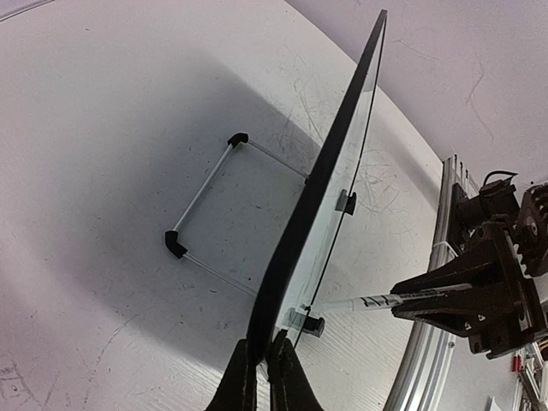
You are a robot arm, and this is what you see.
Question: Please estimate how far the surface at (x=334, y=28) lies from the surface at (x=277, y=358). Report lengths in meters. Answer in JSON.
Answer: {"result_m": 0.703}

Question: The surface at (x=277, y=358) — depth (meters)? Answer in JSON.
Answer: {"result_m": 0.081}

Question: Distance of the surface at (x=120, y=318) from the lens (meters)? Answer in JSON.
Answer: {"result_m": 0.201}

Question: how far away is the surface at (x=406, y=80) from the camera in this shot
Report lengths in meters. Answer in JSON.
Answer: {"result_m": 0.580}

